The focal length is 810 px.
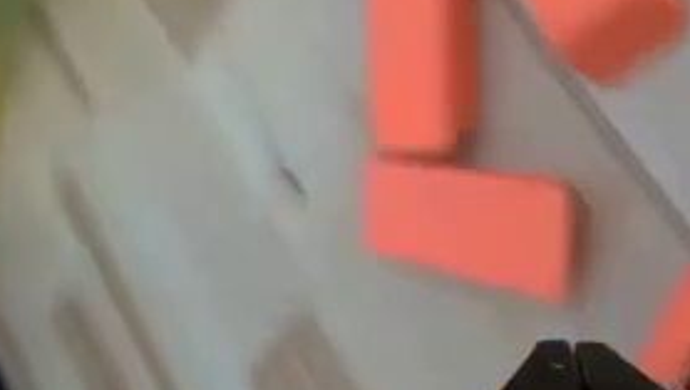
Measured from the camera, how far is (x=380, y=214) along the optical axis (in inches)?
6.80

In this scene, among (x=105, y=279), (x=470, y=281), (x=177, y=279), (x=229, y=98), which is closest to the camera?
(x=470, y=281)

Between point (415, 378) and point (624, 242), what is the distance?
6.5 cm

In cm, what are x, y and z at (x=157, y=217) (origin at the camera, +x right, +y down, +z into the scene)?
(-5.5, 0.7, 25.9)

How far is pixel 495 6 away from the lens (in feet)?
0.52

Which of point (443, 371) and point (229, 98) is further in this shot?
point (229, 98)

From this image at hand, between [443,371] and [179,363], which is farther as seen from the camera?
[179,363]

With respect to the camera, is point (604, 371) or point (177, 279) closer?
point (604, 371)

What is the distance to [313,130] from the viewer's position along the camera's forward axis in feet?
0.66

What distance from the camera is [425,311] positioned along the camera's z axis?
181 mm

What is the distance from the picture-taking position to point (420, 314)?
0.18 m

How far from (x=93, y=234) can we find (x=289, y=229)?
10.3cm

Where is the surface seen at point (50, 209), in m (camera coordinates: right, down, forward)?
(-0.102, 0.006, 0.310)

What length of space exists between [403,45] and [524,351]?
0.07 m

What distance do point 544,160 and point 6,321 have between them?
0.884 feet

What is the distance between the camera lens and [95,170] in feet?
0.93

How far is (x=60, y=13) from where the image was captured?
28.6cm

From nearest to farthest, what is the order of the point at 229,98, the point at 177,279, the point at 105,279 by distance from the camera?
1. the point at 229,98
2. the point at 177,279
3. the point at 105,279

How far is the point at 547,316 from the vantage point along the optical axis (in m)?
0.16

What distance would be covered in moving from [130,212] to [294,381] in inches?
3.38

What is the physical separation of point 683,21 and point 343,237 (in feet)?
0.32

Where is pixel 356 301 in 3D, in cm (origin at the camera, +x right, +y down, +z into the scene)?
(0.3, 2.6, 19.8)

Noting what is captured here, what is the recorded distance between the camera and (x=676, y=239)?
0.13m
